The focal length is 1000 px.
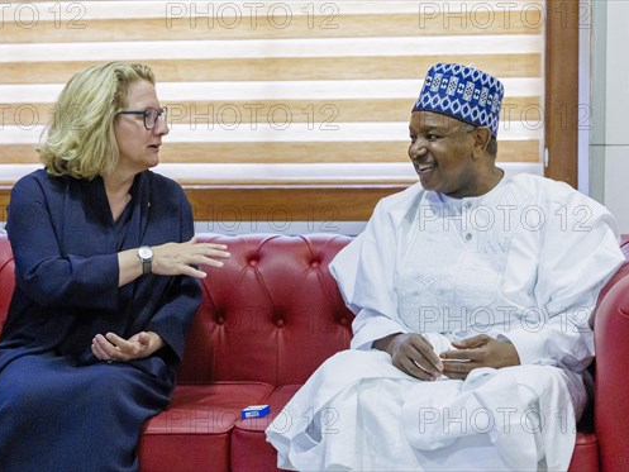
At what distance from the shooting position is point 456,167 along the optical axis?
9.78 ft

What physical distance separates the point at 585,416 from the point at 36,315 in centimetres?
164

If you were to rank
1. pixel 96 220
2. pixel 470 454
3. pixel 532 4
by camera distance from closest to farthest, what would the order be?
pixel 470 454 → pixel 96 220 → pixel 532 4

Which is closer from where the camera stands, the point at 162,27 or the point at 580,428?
the point at 580,428

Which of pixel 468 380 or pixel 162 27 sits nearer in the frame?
pixel 468 380

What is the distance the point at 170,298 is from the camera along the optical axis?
10.3ft

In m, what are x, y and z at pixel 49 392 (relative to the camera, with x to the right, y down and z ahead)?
(-0.73, 0.43, 2.73)

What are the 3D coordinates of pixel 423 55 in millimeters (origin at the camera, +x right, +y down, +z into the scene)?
(404, -672, 3706)

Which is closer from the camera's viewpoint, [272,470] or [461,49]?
[272,470]

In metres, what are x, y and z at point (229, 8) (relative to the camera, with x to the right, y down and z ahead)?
(-0.32, -0.86, 3.76)

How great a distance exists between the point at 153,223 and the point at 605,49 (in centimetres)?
168

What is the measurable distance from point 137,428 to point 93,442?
125 millimetres

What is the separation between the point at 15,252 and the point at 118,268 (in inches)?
13.5

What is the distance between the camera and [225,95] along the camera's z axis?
3768 millimetres

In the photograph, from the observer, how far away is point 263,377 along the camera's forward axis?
3.39 metres

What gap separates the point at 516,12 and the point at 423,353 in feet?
5.20

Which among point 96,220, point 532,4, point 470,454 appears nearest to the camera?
point 470,454

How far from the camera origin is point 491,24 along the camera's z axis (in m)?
3.69

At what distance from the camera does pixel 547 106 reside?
3.64 metres

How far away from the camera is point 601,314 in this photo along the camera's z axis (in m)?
2.57

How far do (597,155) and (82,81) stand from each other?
179 cm

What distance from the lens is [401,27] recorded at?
12.2ft

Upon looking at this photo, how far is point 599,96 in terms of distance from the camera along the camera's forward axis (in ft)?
11.6
